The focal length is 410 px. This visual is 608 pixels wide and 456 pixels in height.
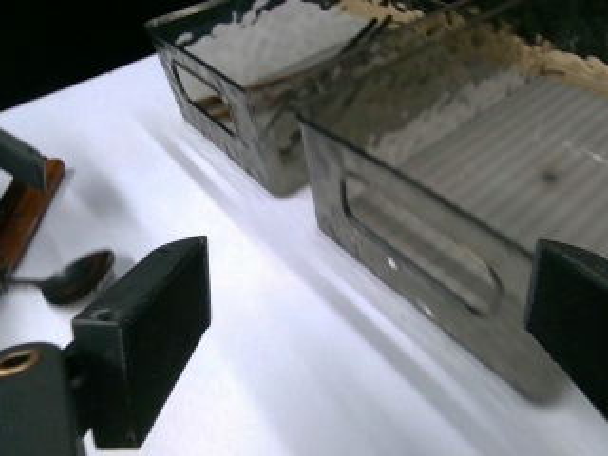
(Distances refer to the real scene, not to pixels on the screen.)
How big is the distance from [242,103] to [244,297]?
0.10 m

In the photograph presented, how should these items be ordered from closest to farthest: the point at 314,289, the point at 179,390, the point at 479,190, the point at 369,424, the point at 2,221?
the point at 369,424 < the point at 179,390 < the point at 314,289 < the point at 479,190 < the point at 2,221

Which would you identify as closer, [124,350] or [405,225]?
[124,350]

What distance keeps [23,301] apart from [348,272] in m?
0.19

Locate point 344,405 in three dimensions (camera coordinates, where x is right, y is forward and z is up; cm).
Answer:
(1.8, 17.5, -7.6)

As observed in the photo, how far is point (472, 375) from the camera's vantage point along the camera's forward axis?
0.17m

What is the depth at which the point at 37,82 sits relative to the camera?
2.388 feet

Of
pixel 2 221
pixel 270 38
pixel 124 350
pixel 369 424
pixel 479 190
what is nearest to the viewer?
pixel 124 350

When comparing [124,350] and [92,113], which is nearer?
[124,350]

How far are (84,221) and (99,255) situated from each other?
0.188 feet

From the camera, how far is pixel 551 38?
0.31 meters

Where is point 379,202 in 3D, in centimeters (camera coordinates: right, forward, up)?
(4.7, 25.3, 1.6)

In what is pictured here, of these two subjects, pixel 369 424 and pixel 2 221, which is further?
pixel 2 221

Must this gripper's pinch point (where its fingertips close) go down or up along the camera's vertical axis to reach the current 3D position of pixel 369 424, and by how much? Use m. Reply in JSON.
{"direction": "down", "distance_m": 0.074}

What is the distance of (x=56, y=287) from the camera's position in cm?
23.9

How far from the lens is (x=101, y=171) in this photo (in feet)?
1.05

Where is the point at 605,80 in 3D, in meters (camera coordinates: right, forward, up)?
(0.229, 0.299, 0.112)

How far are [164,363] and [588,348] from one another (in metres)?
0.08

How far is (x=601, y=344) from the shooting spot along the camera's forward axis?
0.235 ft

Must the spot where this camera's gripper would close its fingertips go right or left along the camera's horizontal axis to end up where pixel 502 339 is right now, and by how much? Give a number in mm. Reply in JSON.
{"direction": "right", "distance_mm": 61}

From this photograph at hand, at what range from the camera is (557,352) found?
83mm

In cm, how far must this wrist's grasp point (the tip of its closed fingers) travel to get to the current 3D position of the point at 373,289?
10.5

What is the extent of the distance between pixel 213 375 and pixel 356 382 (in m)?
0.07

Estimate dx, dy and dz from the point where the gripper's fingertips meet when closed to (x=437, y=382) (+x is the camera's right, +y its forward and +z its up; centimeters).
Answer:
(4.3, 6.3, -6.0)

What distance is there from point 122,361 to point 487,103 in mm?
310

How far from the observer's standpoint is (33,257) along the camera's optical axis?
0.875 feet

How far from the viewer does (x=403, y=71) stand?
228 mm
